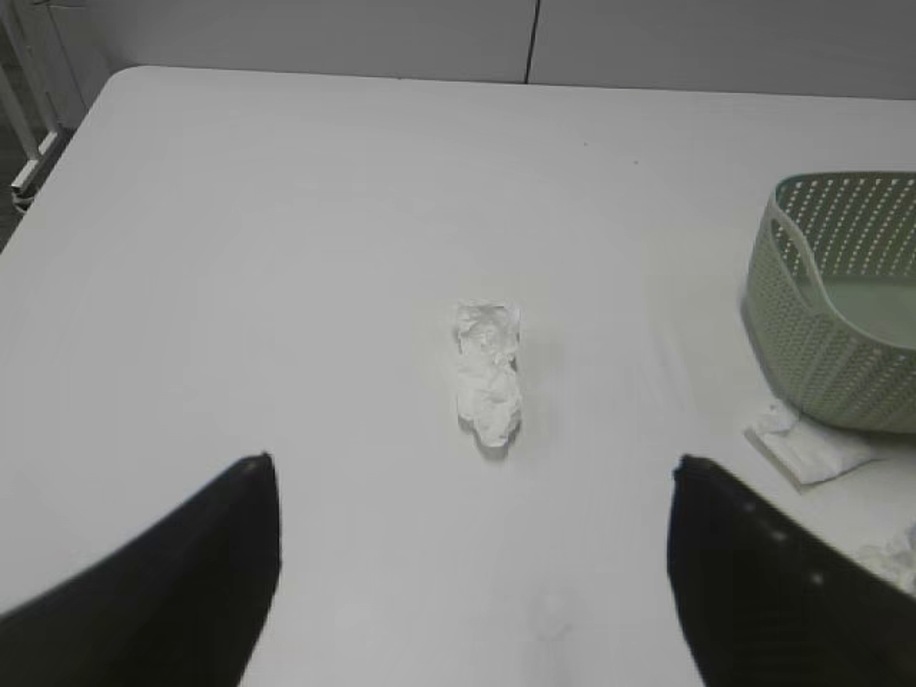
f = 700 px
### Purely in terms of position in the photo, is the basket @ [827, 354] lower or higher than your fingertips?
In the photo, the basket @ [827, 354] appears higher than the fingertips.

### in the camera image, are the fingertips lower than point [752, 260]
Yes.

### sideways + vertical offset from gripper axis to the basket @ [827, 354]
Move 7.8 inches right and 3.1 inches down.

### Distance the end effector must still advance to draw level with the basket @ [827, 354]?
I'd say 10.3 inches.

